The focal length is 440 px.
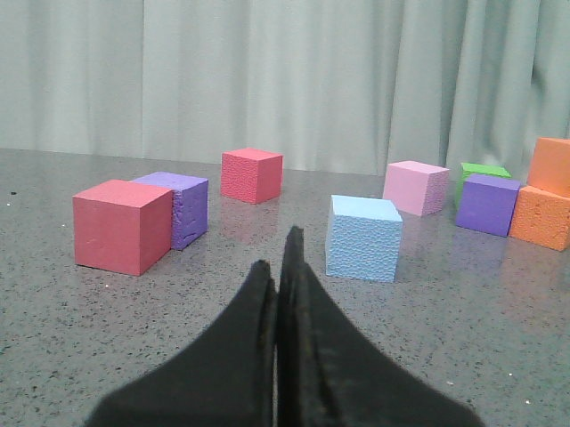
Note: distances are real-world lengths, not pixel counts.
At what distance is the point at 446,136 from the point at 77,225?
2.135 ft

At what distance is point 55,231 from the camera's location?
0.439 metres

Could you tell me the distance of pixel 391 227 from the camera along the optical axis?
37.6 centimetres

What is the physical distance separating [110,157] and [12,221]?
1.092ft

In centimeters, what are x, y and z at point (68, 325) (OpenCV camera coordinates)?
(-14.5, 8.7, 29.3)

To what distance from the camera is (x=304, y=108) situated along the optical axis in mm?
775

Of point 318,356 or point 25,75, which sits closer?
point 318,356

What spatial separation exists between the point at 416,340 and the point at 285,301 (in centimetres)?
23.5

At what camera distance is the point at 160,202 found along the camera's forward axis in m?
0.381

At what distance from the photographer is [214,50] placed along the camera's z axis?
0.746m

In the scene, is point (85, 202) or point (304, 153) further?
point (304, 153)

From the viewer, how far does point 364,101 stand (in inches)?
30.51

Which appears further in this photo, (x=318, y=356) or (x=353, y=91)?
(x=353, y=91)

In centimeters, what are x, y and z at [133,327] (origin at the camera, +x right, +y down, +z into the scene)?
(-10.3, 9.0, 29.6)

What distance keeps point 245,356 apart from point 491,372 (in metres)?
0.270

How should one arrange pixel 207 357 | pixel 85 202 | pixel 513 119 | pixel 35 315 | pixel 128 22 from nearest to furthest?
pixel 207 357 → pixel 35 315 → pixel 85 202 → pixel 128 22 → pixel 513 119

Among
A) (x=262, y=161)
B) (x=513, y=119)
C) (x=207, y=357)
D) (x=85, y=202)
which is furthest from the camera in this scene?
(x=513, y=119)

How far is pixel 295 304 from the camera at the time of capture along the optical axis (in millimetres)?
90

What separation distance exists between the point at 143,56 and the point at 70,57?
12.2 centimetres

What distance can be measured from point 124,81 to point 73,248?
0.431m

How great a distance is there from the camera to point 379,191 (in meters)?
0.700

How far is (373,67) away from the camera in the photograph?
76.3 centimetres

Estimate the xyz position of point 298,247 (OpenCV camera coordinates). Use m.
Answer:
(0.004, 0.015, 0.119)
